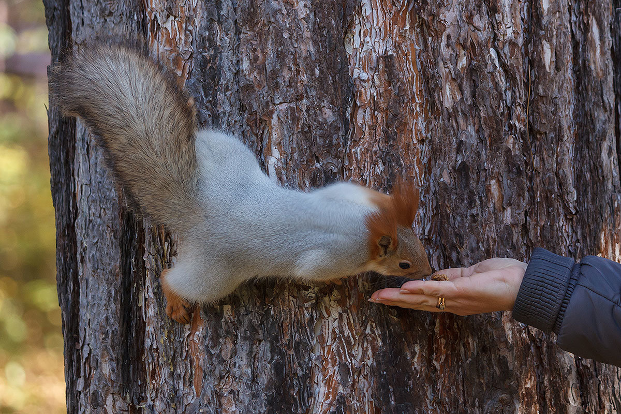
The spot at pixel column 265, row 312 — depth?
About 0.729m from the camera.
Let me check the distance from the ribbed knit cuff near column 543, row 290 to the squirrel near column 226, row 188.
roughly 0.351m
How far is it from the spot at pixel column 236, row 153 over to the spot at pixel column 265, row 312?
It's about 0.175m.
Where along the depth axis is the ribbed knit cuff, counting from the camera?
Around 0.698m.
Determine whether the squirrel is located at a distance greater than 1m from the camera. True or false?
false
